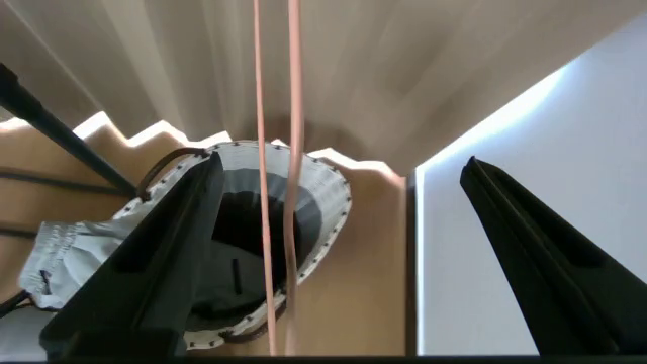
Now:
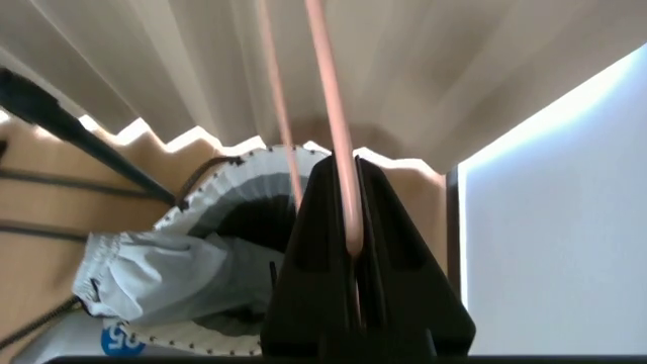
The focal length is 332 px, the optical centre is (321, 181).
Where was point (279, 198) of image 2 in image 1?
[243, 195]
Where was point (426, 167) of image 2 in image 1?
[387, 169]
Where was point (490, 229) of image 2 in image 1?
[445, 228]
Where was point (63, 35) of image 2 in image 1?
[17, 18]
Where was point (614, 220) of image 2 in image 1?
hidden
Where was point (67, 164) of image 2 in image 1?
[16, 155]
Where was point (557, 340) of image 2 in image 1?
[500, 329]
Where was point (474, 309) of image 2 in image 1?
[429, 305]
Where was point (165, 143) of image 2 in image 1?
[127, 137]
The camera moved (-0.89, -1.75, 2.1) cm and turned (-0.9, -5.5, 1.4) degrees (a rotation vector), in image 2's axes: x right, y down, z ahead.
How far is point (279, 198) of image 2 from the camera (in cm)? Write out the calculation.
Same point in image 1: (243, 195)
Lens distortion: small
Without the rotation = (243, 195) rotated by (0.9, 5.5, -1.4) degrees = (276, 191)
Shift in y = 191 - 198 = -7 px, too small to triangulate
Depth by eye ~ 88.3 cm
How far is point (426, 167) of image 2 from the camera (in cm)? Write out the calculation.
Same point in image 1: (387, 169)
Lens distortion: small
Without the rotation = (387, 169) rotated by (0.9, 5.5, -1.4) degrees = (421, 161)
Shift in y = 161 - 167 = -6 px, too small to triangulate
Depth by eye ~ 111.8 cm
